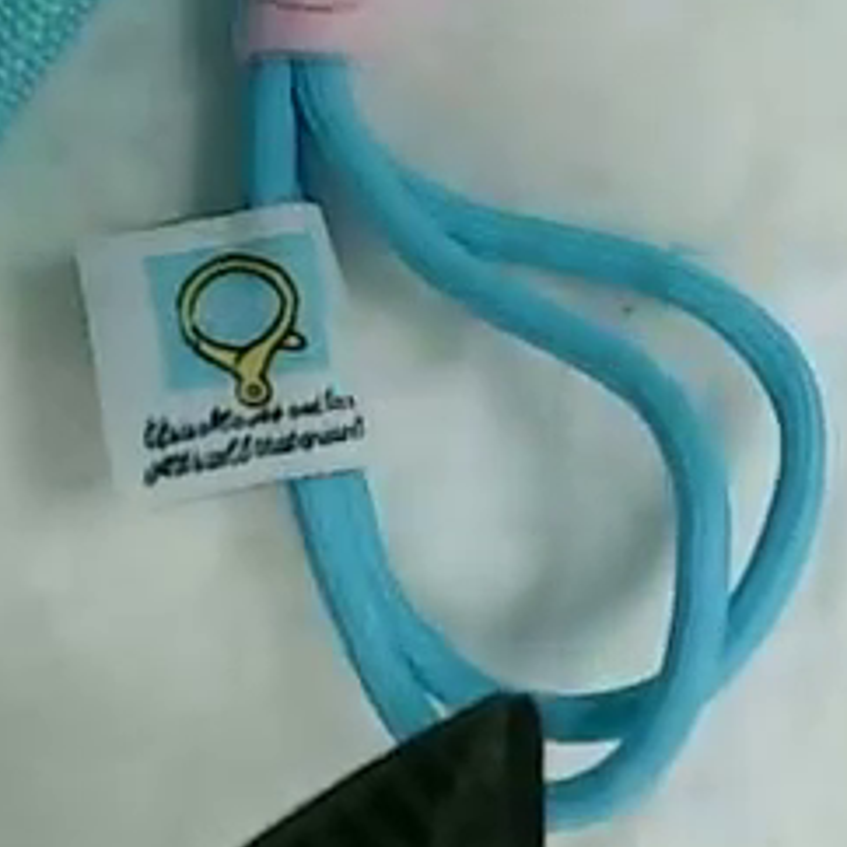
From the blue strap seen at <453, 239> to the white tag seen at <211, 316> it is 0.03 metres.
The white tag appears at a camera distance of 0.17 metres.
The camera sees the blue strap at a depth of 0.17 metres.
